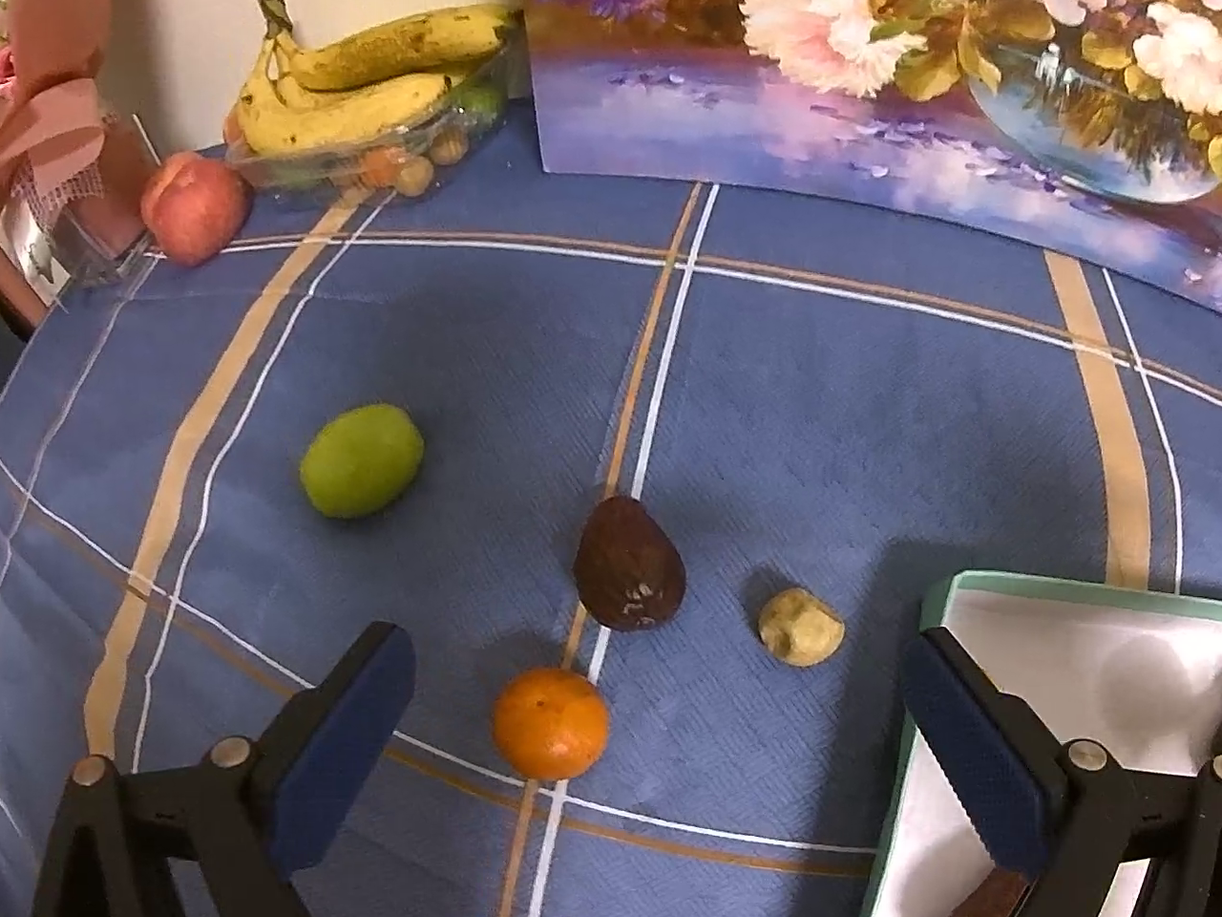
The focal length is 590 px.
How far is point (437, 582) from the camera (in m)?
0.201
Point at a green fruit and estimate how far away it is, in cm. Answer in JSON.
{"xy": [359, 463], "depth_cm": 19.5}
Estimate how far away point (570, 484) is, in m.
0.214
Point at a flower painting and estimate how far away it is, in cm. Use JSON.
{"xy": [932, 19], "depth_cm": 19.3}
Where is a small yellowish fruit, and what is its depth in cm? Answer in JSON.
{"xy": [797, 628], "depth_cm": 16.7}
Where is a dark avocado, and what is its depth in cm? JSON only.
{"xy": [628, 578], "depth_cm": 17.3}
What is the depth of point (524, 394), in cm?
23.3
